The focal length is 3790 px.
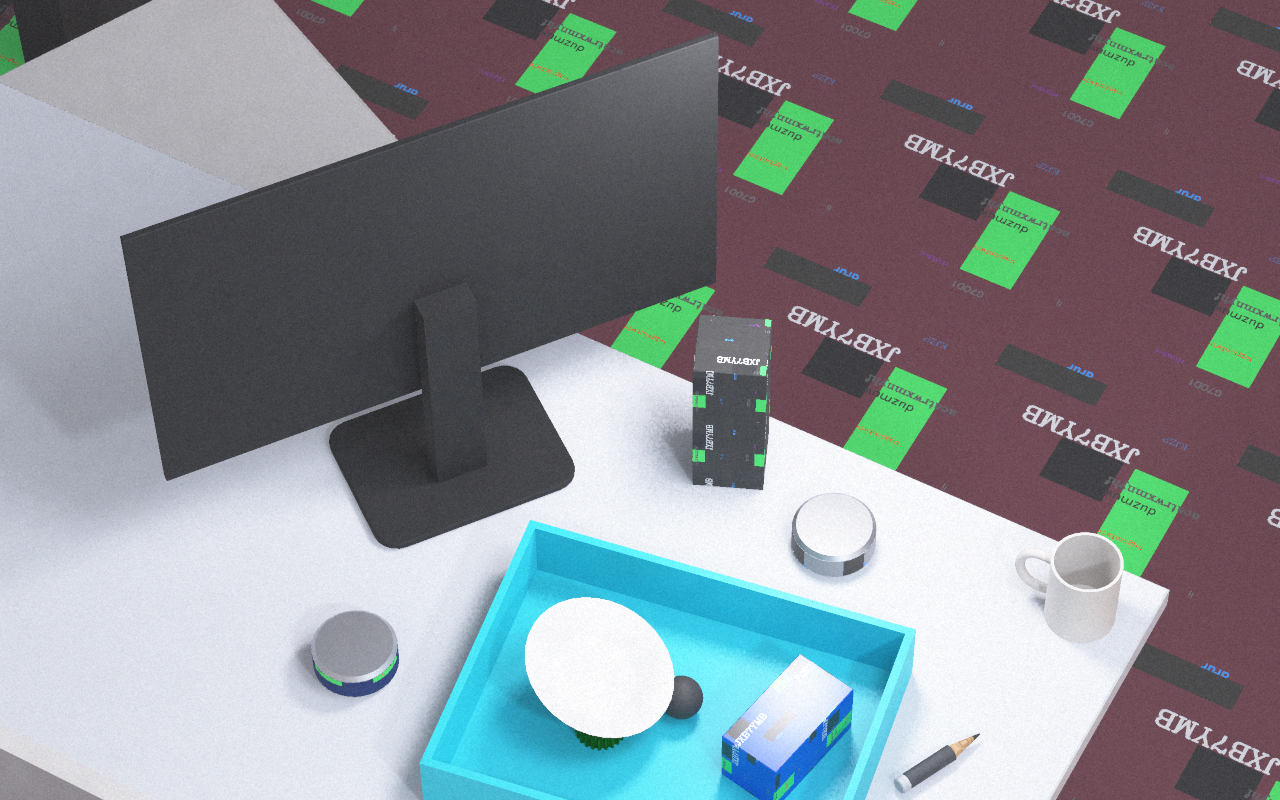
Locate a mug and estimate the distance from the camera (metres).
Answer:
(1078,585), 3.800 metres

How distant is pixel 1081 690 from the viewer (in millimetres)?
3729

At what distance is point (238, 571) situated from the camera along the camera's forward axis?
382.5 centimetres

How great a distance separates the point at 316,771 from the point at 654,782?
1.077 feet

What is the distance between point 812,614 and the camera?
371.1cm

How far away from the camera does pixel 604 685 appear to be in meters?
3.68

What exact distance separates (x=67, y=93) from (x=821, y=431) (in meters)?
1.02

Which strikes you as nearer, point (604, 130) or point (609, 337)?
point (604, 130)

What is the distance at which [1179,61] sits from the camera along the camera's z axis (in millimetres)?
5114

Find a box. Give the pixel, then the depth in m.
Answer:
(731,401), 3.765 m

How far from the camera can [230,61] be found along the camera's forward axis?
4509mm

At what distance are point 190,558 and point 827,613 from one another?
653 mm

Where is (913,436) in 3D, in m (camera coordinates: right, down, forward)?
(0.341, 0.046, 4.737)

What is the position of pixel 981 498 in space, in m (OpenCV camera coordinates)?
(0.421, 0.121, 4.678)

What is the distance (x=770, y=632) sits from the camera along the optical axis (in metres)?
3.76

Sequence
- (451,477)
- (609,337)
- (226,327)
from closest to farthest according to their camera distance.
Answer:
(226,327)
(451,477)
(609,337)

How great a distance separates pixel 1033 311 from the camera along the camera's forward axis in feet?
15.93

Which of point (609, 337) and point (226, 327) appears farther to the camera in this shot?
point (609, 337)

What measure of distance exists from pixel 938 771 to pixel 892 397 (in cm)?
115.8
